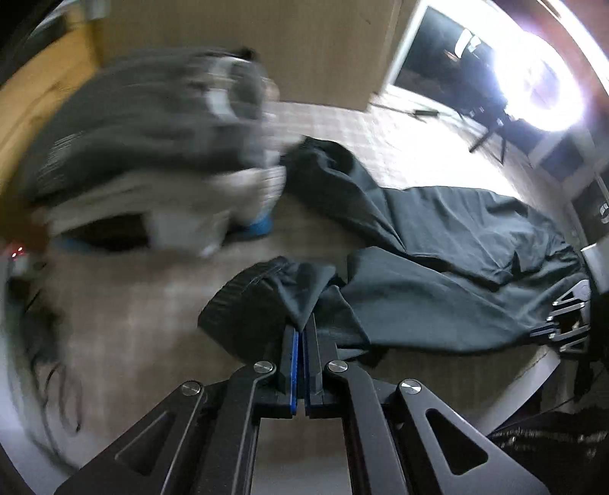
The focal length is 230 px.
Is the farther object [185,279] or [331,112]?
[331,112]

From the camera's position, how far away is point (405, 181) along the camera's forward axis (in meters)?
0.381

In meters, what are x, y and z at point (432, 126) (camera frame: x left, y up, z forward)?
(-0.371, 0.367, 0.507)

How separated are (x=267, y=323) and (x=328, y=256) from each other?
158 mm

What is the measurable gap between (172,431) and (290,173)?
292 millimetres

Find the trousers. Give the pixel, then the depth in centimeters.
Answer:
(449,263), 26.4 centimeters

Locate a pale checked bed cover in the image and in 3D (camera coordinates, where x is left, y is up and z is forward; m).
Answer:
[410,140], at (-0.251, 0.267, 0.446)

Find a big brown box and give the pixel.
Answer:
(312,46)

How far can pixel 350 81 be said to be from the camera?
0.370 meters

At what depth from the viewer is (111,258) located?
0.214 metres

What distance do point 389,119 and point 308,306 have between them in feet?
1.757

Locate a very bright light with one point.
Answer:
(540,83)

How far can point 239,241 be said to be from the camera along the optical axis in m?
0.253

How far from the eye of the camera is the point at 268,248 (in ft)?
0.837

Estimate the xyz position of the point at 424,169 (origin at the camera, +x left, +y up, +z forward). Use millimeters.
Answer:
(-256, 182, 413)

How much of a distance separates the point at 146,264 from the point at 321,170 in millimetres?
236

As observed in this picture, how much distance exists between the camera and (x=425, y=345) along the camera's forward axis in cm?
19.4

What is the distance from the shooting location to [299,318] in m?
0.104

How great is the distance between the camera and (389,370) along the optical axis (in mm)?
212

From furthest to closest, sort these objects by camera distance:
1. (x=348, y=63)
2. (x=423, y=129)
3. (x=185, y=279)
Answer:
(x=423, y=129) > (x=348, y=63) > (x=185, y=279)

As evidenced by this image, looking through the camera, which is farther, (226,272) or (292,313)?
(226,272)
